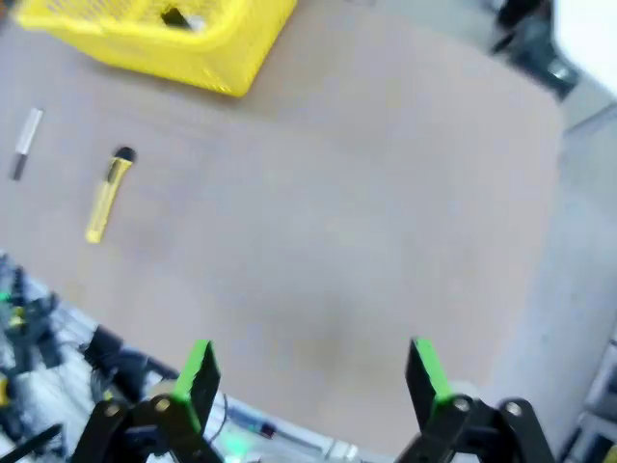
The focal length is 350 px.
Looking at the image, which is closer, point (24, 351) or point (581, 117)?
point (24, 351)

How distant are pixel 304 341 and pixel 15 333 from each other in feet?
2.18

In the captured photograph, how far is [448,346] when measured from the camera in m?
0.42

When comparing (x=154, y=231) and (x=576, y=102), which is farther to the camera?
(x=576, y=102)

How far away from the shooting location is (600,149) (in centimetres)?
133.5

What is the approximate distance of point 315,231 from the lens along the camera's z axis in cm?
43.3

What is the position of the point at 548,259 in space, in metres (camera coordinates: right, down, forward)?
(1.074, 0.087, 1.320)

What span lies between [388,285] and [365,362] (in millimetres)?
102

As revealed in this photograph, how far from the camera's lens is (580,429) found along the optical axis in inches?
46.72

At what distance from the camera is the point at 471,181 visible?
0.43 meters

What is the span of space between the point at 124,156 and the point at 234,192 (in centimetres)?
17.6

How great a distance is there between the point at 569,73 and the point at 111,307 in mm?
1501

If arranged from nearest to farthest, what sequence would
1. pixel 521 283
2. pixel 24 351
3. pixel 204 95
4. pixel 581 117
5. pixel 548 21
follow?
pixel 521 283, pixel 204 95, pixel 24 351, pixel 548 21, pixel 581 117

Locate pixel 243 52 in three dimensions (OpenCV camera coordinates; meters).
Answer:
(-0.072, -0.206, 0.343)

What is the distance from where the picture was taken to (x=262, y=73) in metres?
0.45

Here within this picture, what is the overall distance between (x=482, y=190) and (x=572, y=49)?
38.6 cm

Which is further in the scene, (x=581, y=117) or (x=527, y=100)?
(x=581, y=117)

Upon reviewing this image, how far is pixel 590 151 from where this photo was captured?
52.65 inches

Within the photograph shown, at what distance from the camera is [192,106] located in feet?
1.48

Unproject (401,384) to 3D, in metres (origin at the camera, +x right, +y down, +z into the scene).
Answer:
(0.119, 0.186, 0.417)

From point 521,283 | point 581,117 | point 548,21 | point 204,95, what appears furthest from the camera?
point 581,117

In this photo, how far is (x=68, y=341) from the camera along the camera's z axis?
591 millimetres

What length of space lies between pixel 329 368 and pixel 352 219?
0.19 metres
